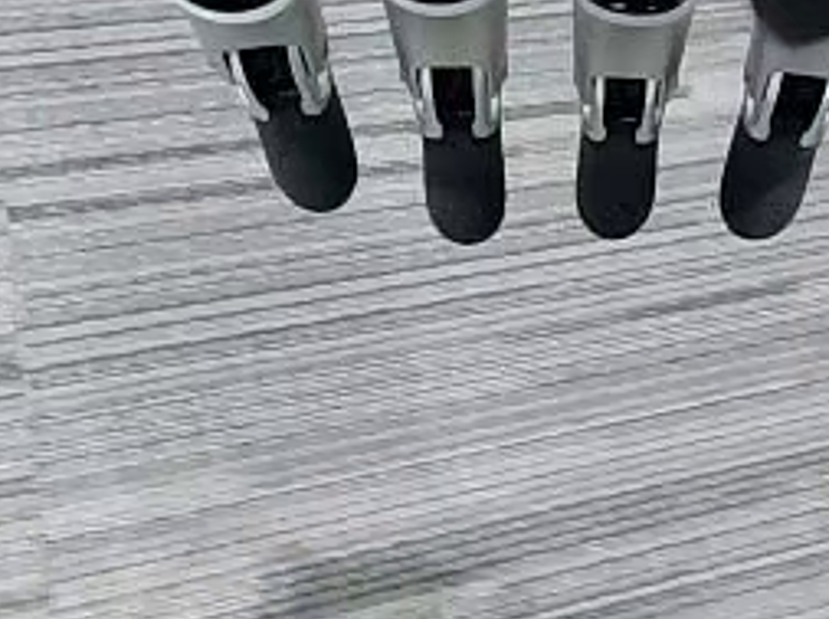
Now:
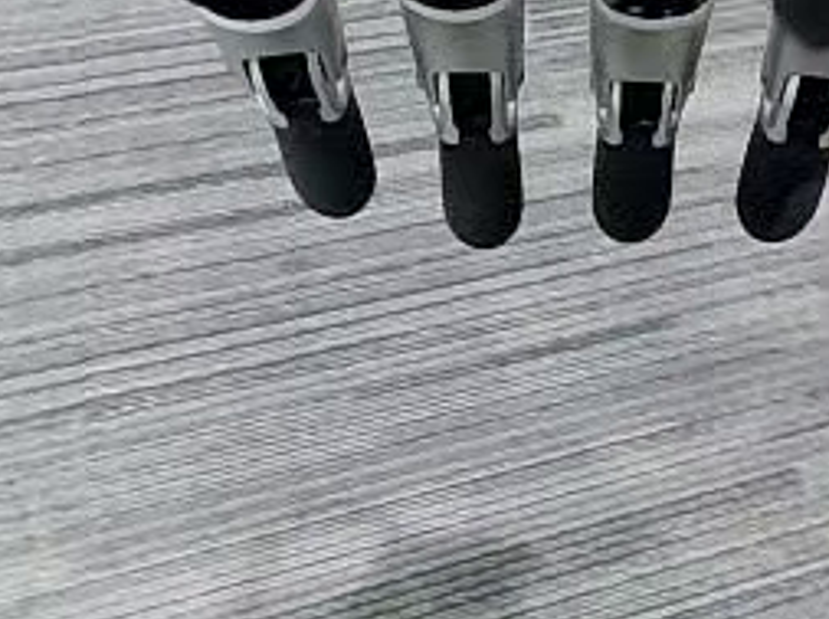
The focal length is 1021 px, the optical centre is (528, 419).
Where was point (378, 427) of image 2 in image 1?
[522, 369]
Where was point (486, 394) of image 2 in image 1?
[621, 344]
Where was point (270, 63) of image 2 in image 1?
on the gripper
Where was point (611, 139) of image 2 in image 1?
on the gripper
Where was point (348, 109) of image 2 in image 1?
on the gripper
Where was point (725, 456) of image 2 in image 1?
out of view
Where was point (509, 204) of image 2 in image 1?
on the gripper
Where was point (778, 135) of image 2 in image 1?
on the gripper
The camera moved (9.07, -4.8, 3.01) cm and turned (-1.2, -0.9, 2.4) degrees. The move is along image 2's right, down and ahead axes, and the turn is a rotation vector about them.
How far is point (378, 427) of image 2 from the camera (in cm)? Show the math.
In image 1: (522, 369)
Lens distortion: small
Corrected for the turn = (522, 369) rotated by (1.2, 0.9, -2.4) degrees = (535, 348)
Disparity in x = 535 − 378 = 157 px
Pixels from centre = 535 − 528 = 7 px
Depth = (focal length × move right − pixels from centre × move ahead) ÷ disparity = (1021 × 9.07 − 7 × 3.01) ÷ 157 = (9260.47 − 21.07) ÷ 157 = 9239.4 ÷ 157 = 58.8 cm
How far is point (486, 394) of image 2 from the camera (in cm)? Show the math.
In image 1: (621, 344)
Lens distortion: small
Corrected for the turn = (621, 344) rotated by (1.2, 0.9, -2.4) degrees = (634, 318)
Disparity in x = 634 − 486 = 148 px
Pixels from centre = 634 − 528 = 106 px
Depth = (focal length × move right − pixels from centre × move ahead) ÷ disparity = (1021 × 9.07 − 106 × 3.01) ÷ 148 = (9260.47 − 319.06) ÷ 148 = 8941.41 ÷ 148 = 60.4 cm
